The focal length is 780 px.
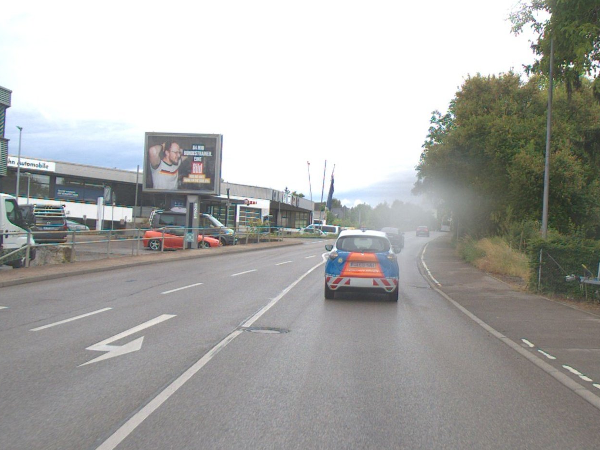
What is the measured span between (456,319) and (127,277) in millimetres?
9627

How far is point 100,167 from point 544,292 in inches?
2291

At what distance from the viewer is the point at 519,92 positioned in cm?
4211

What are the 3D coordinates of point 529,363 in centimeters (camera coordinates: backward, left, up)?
(-909, -274, -157)

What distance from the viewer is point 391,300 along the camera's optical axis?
1706cm

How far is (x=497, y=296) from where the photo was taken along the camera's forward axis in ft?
61.3

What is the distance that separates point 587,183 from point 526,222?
746 centimetres

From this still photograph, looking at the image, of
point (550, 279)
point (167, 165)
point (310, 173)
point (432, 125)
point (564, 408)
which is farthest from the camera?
point (310, 173)

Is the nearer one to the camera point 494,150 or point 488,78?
point 494,150

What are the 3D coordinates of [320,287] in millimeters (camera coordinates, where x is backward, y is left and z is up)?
(-20024, -516, -1528)

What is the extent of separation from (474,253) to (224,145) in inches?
523

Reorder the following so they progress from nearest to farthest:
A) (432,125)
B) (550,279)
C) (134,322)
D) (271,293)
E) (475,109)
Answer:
(134,322)
(271,293)
(550,279)
(475,109)
(432,125)

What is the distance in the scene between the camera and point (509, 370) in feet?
28.3

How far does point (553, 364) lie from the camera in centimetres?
892

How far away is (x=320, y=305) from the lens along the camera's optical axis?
619 inches

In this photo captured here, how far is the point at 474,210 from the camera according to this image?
4078 centimetres

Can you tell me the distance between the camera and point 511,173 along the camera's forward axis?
134 feet

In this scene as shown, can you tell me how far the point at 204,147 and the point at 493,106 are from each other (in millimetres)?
16534

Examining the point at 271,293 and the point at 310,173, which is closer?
the point at 271,293

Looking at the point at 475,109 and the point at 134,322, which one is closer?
the point at 134,322

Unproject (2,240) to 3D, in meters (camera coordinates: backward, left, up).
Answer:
(-21.63, 7.95, -0.40)

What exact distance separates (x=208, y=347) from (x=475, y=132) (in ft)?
115

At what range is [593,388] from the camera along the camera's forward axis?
7.45 metres
